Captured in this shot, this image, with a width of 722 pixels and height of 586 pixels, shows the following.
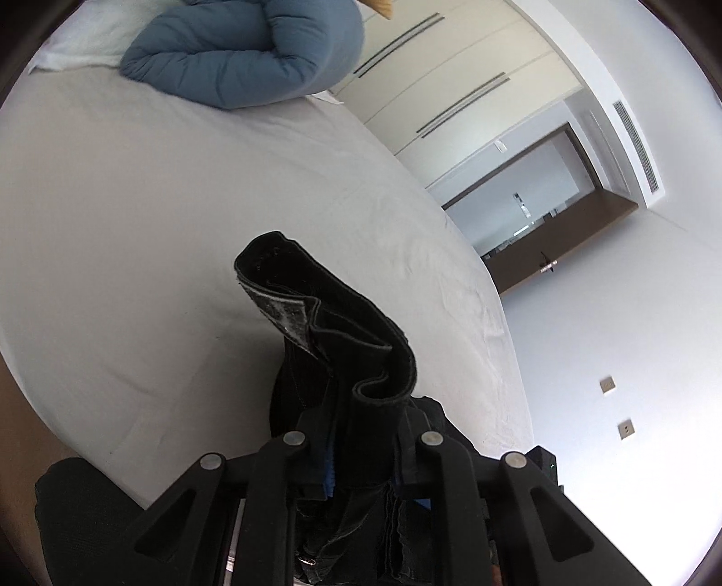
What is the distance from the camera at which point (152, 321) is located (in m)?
0.154

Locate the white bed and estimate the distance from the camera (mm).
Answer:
(158, 235), 186 mm

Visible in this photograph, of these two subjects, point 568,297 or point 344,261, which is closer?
point 344,261

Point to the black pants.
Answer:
(344, 344)

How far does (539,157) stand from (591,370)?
3143 millimetres

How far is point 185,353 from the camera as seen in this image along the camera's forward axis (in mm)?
163

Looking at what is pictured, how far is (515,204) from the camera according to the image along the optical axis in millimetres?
3661

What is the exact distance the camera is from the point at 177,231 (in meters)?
0.203

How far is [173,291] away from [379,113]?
3432 millimetres

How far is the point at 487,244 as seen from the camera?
4.101 meters

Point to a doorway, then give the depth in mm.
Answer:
(534, 208), 3602 mm

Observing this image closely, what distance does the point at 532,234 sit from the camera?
124.45 inches

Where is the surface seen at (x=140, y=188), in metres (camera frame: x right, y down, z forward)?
(-0.204, -0.101, 0.186)

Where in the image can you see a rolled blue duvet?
[253,49]

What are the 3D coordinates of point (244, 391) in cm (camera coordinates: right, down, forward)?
(-8.7, 7.2, 18.5)

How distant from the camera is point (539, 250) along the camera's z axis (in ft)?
9.303

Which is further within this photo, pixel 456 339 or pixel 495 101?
pixel 495 101

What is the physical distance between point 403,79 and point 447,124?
0.756 metres

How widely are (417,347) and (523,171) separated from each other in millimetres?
4191

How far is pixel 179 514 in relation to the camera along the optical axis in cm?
4.3

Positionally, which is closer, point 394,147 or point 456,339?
point 456,339
